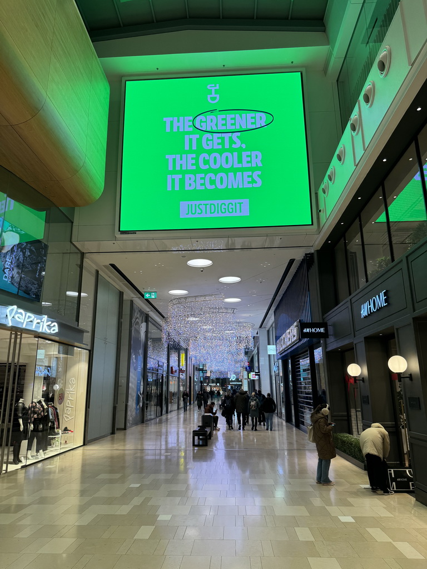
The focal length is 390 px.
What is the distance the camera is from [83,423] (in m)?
11.2

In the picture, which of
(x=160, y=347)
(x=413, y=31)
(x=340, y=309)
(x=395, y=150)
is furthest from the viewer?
(x=160, y=347)

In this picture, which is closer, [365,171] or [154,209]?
[365,171]

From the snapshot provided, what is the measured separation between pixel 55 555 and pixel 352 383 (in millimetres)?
6828

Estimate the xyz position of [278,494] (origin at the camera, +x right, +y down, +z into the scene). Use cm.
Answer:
(95, 309, 568)

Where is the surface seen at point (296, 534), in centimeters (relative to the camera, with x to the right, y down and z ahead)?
(88, 268, 413)

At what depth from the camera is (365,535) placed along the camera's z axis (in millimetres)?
4055

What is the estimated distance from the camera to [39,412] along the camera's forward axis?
8508 mm

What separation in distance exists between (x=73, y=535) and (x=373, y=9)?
9.17 metres

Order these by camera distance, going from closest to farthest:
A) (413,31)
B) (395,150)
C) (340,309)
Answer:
(413,31) < (395,150) < (340,309)

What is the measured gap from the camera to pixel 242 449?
9727 millimetres

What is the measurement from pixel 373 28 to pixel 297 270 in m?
7.25

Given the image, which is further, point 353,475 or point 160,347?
point 160,347

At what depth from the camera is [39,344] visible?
856cm

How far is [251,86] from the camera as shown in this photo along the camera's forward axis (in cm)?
1053

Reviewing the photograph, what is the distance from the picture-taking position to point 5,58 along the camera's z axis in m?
4.92

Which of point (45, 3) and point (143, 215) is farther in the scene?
point (143, 215)

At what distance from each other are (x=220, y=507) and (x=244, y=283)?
32.7ft

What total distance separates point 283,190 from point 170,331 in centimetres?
1017

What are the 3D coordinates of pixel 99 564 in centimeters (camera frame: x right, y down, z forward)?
(-102, 251, 347)

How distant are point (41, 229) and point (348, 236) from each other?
697 cm

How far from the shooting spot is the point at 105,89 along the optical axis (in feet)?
32.8

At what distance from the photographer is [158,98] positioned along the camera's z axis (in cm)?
1068
